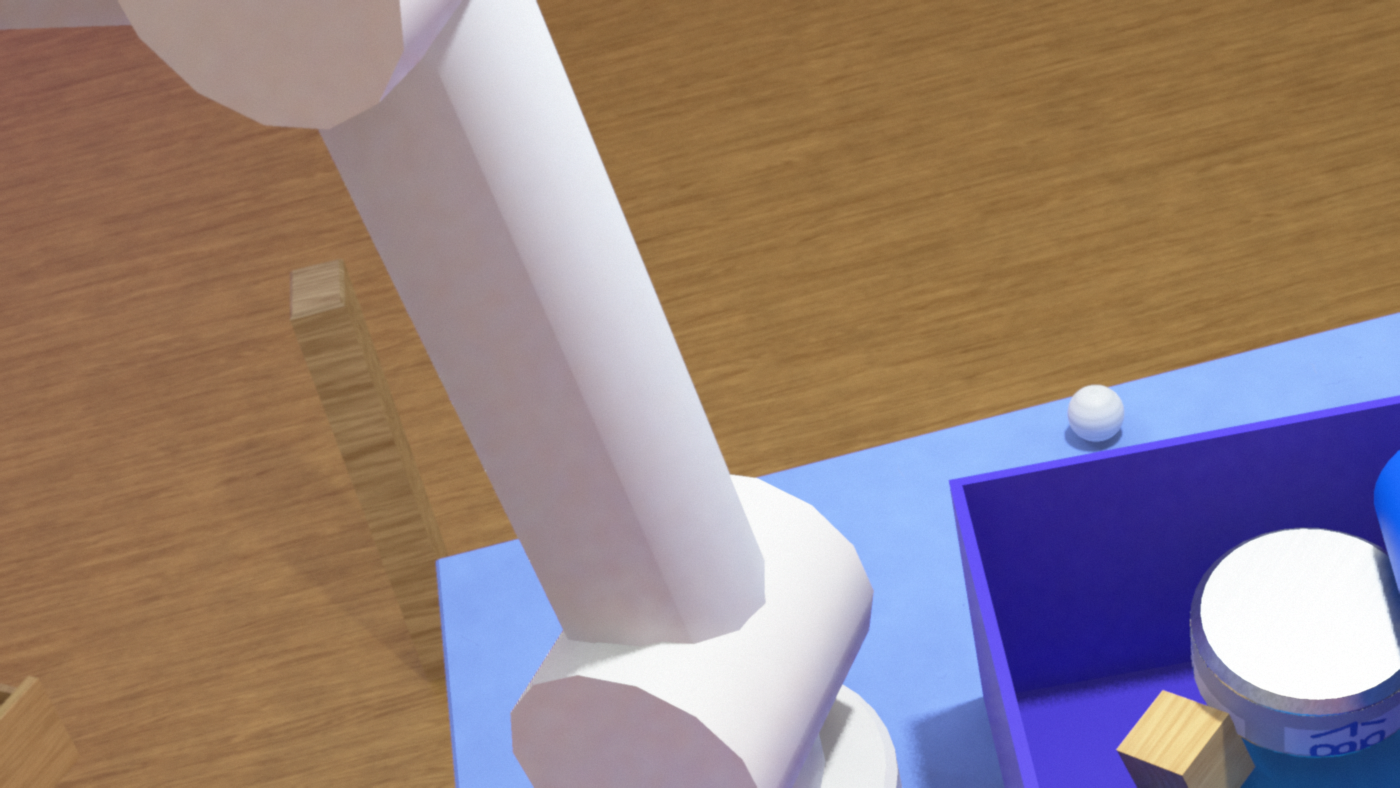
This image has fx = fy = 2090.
Which is nearest the camera out of the ball at pixel column 1095, row 413 and the can at pixel column 1301, row 642?
can

please estimate depth for the block at pixel column 1185, row 747
Answer in mm. Just the number.
756

What's the camera's distance to the spot at column 258, row 51? Answer in mm. Just the number.
597

How much distance separates the camera from the spot at column 513, row 387? Answer in mm. Just the number.
670

Between the block at pixel column 1185, row 747 and the ball at pixel column 1095, row 413, what's the distance? Answer in mm. Just the number.
252

what is distance of the spot at column 313, row 712 to the camera
Answer in mm. Just the number.
2334

